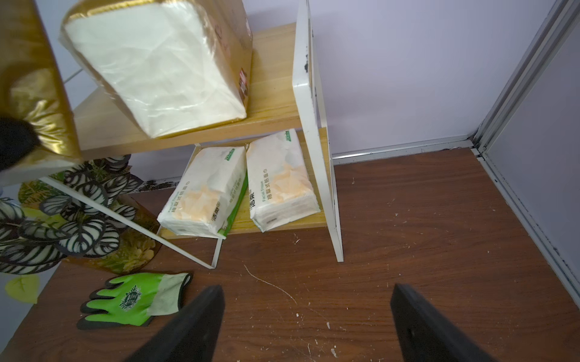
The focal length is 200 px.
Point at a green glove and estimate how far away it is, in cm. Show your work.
Location: (142, 296)
Edges: (132, 274), (135, 325)
Size in pixels = sqrt((135 - 132)**2 + (325 - 274)**2) = 51 px
Real size ~ 10.6 cm
Distance = focal length * real size / size in pixels = 200 * 10.6 / 51 = 41.6 cm
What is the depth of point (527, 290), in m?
0.336
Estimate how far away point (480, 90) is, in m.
0.450
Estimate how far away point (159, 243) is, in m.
0.528
